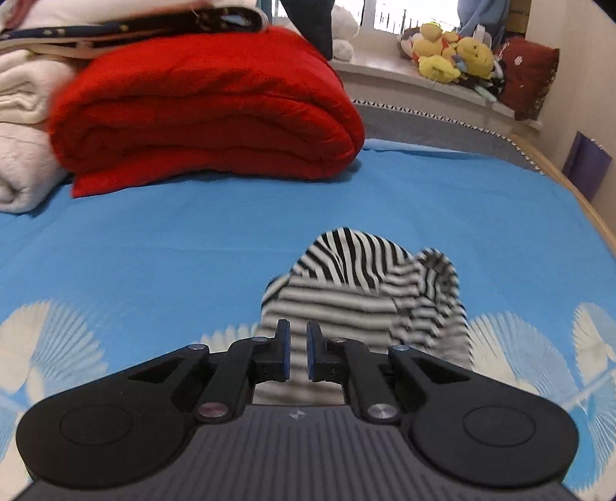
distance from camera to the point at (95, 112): 13.0 inches
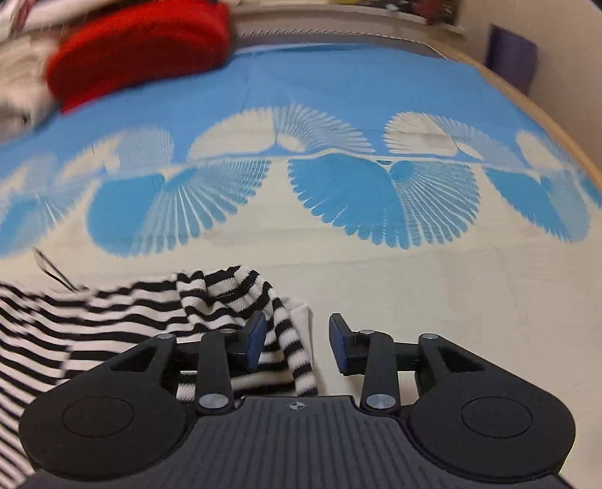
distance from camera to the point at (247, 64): 25.4 inches
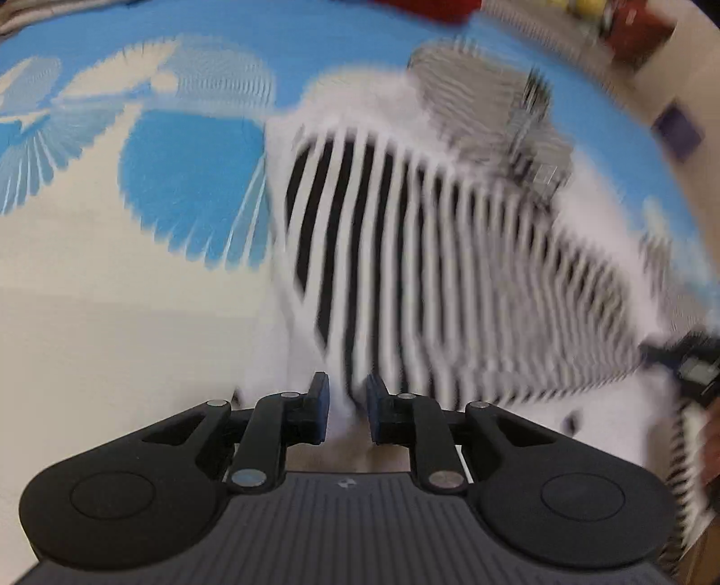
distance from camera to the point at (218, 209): 9.3 inches
